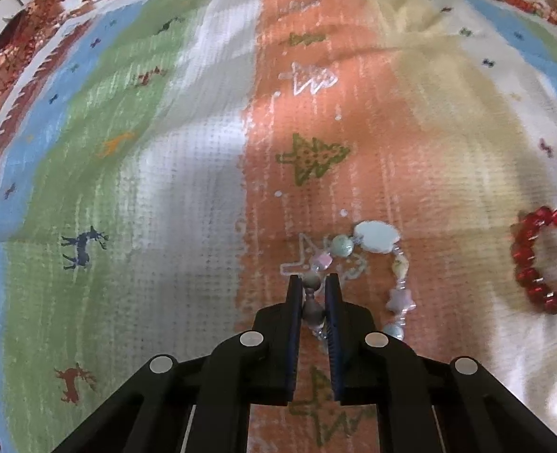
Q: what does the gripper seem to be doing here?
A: picking up or placing a pale beaded strand
Q: For this image, is pixel column 201, row 199 less than 3 in away from the camera?
A: nope
Q: Estimate the camera's range to pixel column 392, row 274. Tell me briefly.
A: Somewhere near 5.3 in.
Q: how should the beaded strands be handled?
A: gently, without pulling hard on them
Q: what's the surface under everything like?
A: it's a cloth with wide colored stripes and little stitched-looking figures on it.
Q: camera to pixel column 271, row 227 distance pls
Tell me briefly.
A: Approximately 5.9 in.
Q: What distance separates the striped patterned cloth located at column 164, row 186 from the camera? Tell me briefly.
A: It's 6.4 in away.
